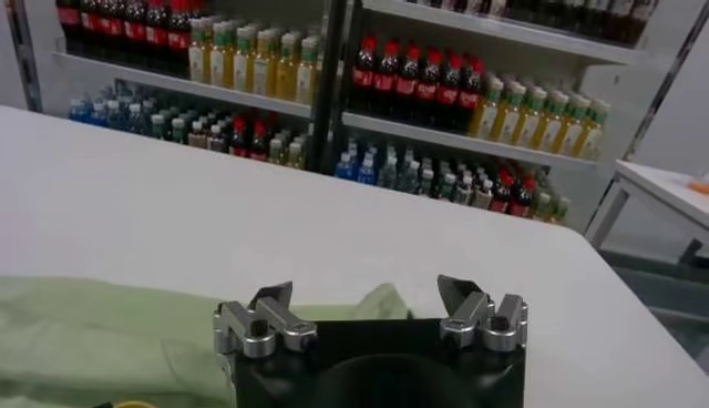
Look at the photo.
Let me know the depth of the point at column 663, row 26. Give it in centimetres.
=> 106.5 cm
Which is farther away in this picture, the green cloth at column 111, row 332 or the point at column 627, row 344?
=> the point at column 627, row 344
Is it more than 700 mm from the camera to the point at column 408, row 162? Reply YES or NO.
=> YES
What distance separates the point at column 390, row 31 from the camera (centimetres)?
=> 138.5 cm
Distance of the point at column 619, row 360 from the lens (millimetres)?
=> 335 mm
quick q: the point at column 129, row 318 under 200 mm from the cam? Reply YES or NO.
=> NO
